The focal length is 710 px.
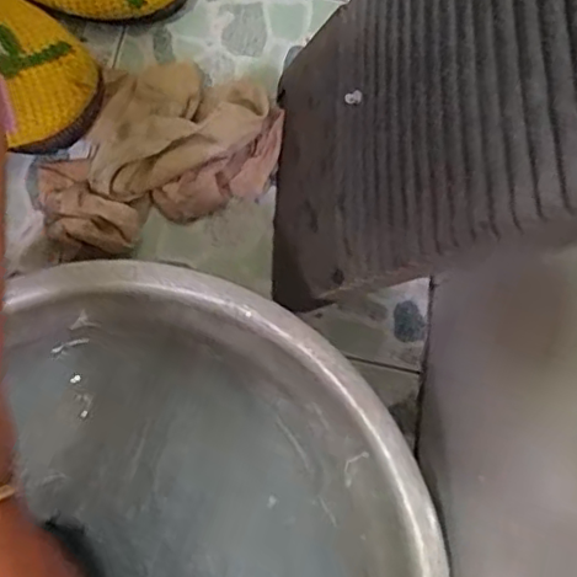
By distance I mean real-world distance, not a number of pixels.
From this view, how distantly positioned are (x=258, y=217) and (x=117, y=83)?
0.513 ft

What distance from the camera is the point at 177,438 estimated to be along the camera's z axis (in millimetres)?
466

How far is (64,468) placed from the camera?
0.46m

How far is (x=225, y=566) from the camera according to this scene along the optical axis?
474 millimetres

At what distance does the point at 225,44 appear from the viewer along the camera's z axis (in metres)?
0.58

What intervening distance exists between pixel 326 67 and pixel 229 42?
14.6cm

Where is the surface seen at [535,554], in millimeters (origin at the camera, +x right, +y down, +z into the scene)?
(108, 114, 366)

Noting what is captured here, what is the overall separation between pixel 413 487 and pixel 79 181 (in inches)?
12.40

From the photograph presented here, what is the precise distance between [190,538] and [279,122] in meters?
0.30

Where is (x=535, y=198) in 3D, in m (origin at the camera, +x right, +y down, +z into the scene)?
(0.088, -0.034, 0.267)

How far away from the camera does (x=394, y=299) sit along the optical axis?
56.3 cm

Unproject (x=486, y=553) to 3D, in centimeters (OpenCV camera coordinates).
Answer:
(9.7, 12.8, 41.0)

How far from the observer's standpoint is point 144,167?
52.1cm

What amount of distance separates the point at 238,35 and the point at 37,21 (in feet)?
0.55

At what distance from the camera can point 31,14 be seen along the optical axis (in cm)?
50.5

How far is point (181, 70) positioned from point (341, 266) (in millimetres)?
221

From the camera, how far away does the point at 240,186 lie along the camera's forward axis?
53.7 centimetres

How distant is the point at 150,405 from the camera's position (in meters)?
0.46
